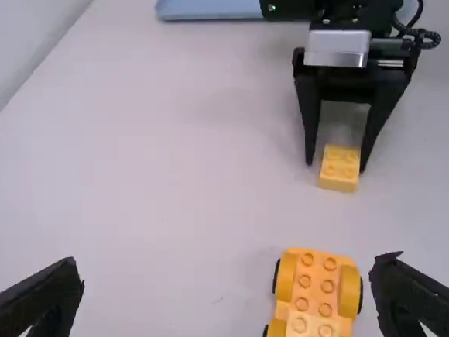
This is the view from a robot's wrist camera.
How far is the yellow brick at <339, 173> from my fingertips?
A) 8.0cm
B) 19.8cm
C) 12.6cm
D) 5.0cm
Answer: B) 19.8cm
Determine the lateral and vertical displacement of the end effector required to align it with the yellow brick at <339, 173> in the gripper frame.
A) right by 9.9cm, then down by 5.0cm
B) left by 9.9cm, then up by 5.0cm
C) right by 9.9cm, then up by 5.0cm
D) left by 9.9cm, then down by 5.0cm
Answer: A) right by 9.9cm, then down by 5.0cm
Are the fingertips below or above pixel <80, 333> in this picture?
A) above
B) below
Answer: A) above
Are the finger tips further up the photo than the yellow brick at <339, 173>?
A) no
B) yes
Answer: A) no
